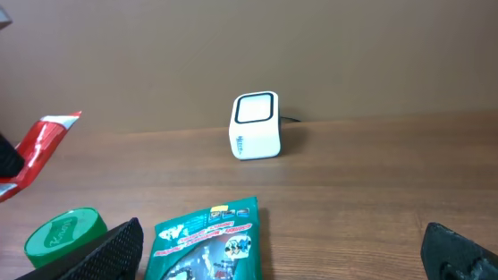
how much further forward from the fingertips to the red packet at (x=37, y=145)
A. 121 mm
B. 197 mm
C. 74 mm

A

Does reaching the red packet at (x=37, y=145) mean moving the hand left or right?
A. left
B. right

A

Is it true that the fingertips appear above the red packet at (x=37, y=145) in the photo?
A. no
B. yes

A

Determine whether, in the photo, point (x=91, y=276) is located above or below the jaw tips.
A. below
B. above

A

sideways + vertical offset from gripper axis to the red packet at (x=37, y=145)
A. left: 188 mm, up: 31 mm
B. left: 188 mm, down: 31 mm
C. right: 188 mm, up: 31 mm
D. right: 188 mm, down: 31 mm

B

